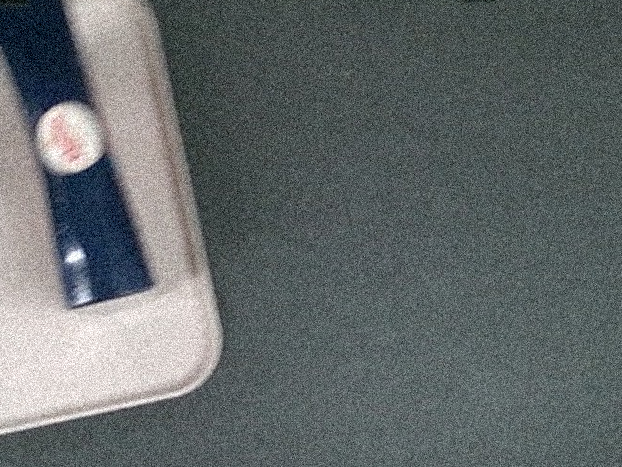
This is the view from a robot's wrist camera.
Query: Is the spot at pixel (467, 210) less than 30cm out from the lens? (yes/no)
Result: No.
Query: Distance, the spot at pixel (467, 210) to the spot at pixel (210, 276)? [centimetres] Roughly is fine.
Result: 16
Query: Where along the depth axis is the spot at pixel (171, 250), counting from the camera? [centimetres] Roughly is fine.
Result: 43
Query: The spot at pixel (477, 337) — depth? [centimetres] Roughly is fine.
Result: 45
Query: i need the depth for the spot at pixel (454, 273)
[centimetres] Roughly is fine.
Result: 46
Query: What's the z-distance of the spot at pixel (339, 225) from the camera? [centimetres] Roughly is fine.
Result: 45
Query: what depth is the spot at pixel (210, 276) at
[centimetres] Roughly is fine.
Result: 43
